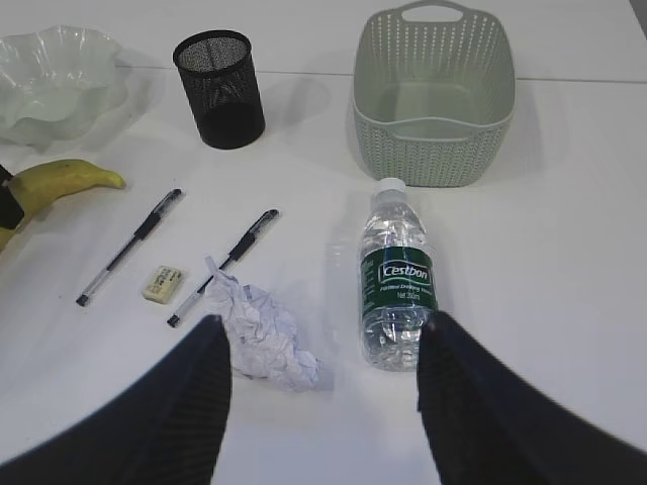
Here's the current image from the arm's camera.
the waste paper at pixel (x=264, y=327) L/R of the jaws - left
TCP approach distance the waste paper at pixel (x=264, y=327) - 8.0 inches
